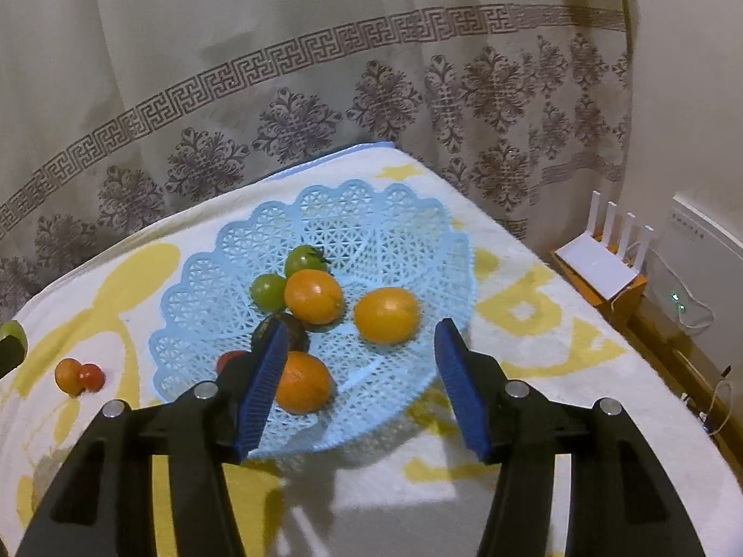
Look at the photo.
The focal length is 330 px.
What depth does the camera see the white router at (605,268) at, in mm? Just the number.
707
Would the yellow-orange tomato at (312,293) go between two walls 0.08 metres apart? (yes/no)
yes
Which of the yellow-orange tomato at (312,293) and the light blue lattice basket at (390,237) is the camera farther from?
light blue lattice basket
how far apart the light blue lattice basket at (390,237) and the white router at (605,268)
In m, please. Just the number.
0.785
